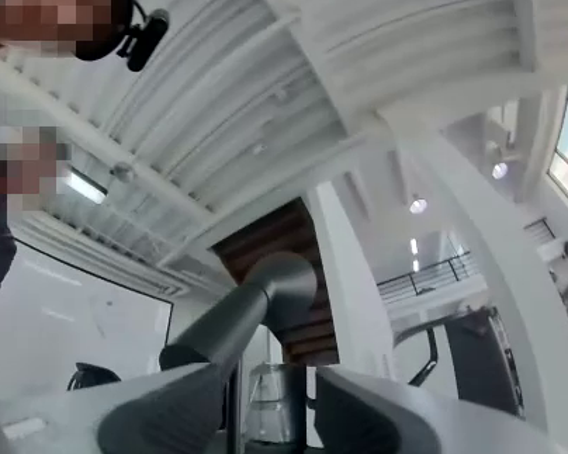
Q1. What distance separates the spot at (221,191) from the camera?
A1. 87 inches.

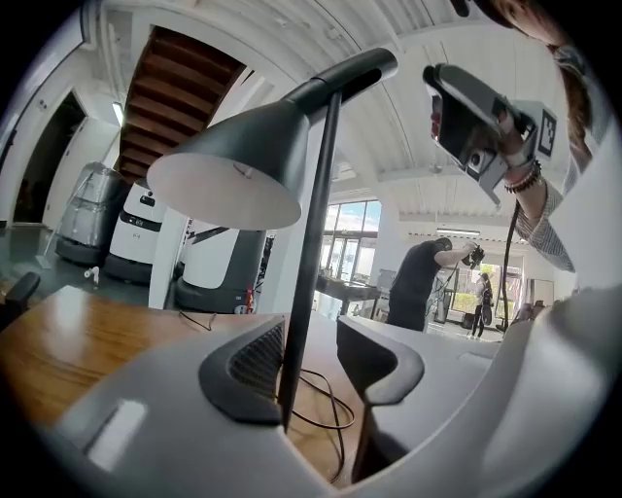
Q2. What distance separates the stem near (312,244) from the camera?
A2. 3 inches.

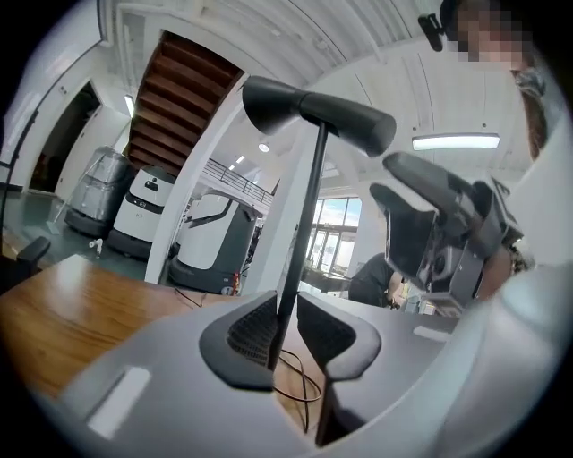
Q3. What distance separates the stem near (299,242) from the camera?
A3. 4 inches.

